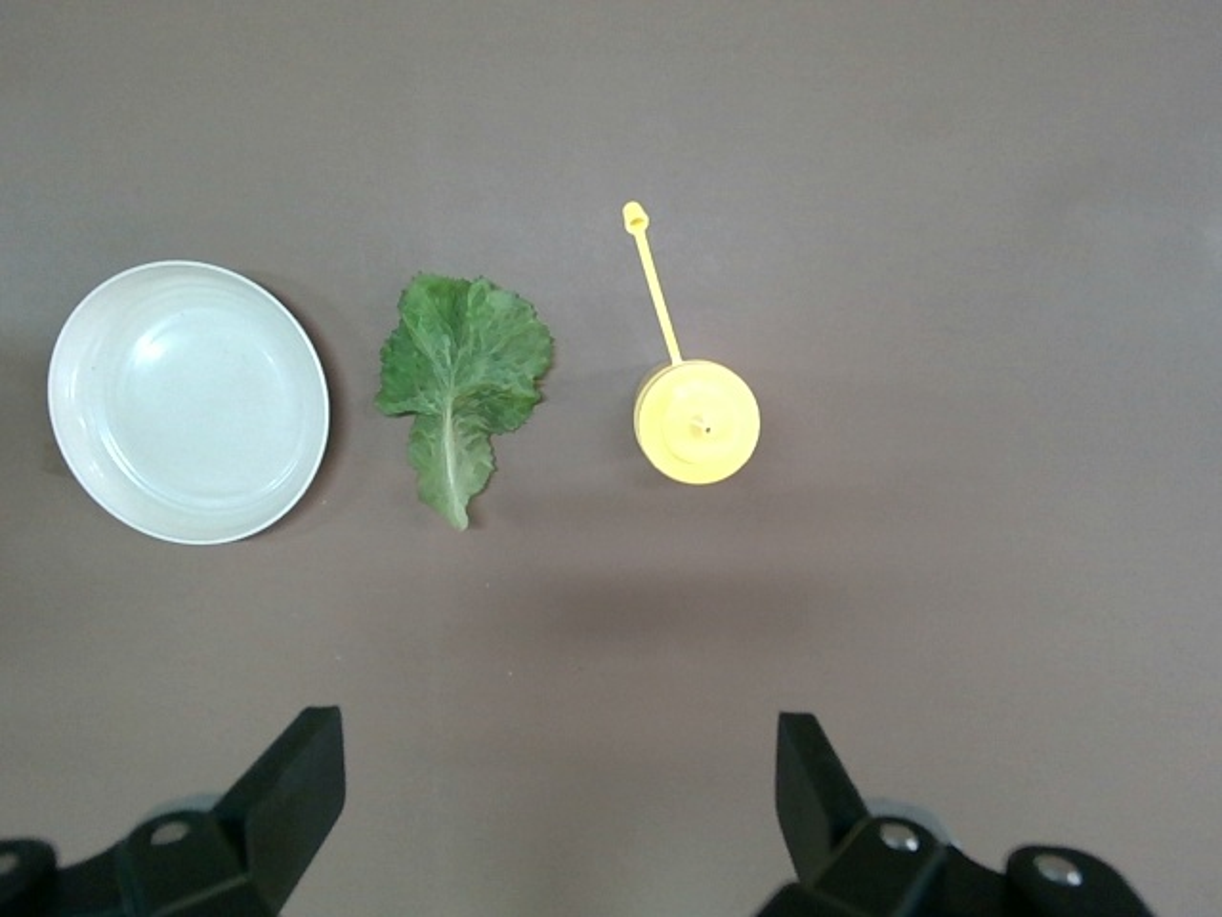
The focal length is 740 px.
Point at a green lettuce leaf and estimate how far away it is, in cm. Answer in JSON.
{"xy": [468, 348], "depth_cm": 51.5}
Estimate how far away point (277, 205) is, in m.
0.518
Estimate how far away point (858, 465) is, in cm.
53.5
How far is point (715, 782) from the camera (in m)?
0.567
